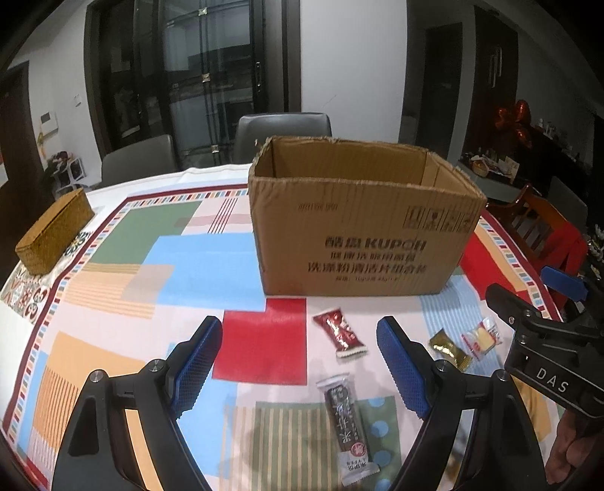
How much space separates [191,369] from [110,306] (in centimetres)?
30.0

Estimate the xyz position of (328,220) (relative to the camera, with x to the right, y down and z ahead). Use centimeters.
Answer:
(2.5, -3.1, 19.5)

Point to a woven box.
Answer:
[53, 232]

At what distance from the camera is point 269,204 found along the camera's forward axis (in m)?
0.187

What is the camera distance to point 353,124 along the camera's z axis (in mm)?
1150

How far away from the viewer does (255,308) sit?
0.262 metres

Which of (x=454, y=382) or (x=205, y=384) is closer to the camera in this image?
(x=454, y=382)

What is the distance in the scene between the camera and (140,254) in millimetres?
338

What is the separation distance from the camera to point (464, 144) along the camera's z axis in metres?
1.750

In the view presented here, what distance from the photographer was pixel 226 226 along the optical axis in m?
0.389

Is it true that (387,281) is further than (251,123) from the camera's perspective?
No

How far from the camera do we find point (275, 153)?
290 millimetres

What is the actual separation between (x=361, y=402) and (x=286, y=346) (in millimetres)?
96

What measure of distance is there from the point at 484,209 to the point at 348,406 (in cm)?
57.0

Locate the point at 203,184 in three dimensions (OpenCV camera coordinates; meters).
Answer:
(-0.241, -0.183, 0.532)

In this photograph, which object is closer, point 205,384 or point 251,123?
point 205,384

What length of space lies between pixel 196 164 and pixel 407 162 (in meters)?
1.561

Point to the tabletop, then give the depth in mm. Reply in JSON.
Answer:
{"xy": [114, 286], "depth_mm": 283}

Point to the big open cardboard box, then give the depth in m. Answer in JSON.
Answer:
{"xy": [362, 241], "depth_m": 0.209}

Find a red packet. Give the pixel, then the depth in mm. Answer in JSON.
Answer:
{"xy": [340, 331], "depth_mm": 222}

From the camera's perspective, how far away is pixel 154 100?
1.097 m
